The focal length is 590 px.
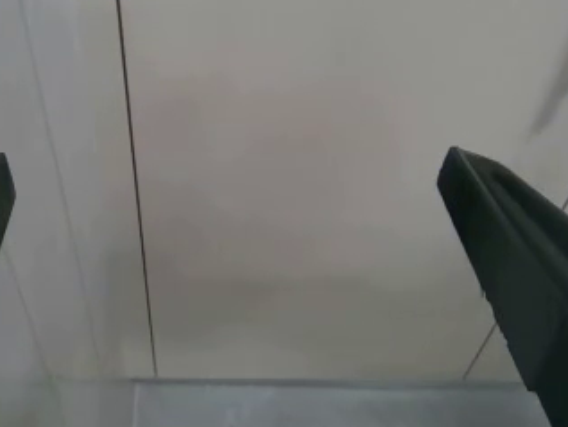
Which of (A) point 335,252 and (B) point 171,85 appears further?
(A) point 335,252

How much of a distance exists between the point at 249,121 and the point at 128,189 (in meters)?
0.14

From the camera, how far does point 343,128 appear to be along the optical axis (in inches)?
21.20

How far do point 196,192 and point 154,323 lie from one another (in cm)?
24.2

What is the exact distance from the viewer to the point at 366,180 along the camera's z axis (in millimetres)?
589

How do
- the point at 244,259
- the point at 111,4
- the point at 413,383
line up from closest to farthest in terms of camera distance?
1. the point at 111,4
2. the point at 244,259
3. the point at 413,383

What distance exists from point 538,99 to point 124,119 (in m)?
0.36

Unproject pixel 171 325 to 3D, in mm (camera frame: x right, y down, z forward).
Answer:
(-146, 145, 744)

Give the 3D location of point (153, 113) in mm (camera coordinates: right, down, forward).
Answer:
(-115, -87, 500)

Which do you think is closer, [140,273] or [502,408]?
[140,273]

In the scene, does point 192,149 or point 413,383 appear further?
point 413,383

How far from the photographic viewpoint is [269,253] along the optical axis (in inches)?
25.86

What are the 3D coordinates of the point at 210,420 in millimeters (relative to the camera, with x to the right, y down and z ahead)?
(-107, 297, 837)

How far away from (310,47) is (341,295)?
1.132ft

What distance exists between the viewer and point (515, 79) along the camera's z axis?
523 millimetres

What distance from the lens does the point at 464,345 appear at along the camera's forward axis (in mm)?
836

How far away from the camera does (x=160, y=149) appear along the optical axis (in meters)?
0.53

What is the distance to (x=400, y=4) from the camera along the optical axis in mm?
456

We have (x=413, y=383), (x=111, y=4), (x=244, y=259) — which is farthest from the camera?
(x=413, y=383)

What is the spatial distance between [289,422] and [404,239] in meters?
0.35

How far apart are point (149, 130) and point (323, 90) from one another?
0.16 m

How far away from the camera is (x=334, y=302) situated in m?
0.73

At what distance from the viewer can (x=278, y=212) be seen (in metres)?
0.61
